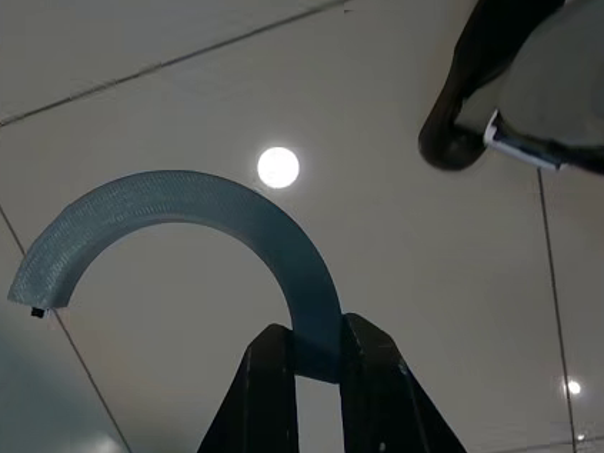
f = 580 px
Question: At what distance from the camera does the curved grey plastic strip near (174, 213) appear, in millimetres? Number only.
Answer: 99

Question: Which one is closer to the lens, the point at (142, 89) or the point at (249, 215), in this image?
Answer: point at (249, 215)

Question: What's the depth to the point at (571, 333), in millimetres? Number only.
Answer: 700

Question: i need the depth for the point at (306, 47)
In millimetres, please. Number only.
Answer: 598

Question: Say how far the point at (377, 380) is from the curved grey plastic strip near (174, 213). In millimetres, please. Number only.
Answer: 44

Question: What's the distance to the point at (456, 140) from the camera position, in millimetres? Number only.
Answer: 583

Question: Quick one: depth of the point at (460, 63), in millimetres? Number only.
Answer: 562

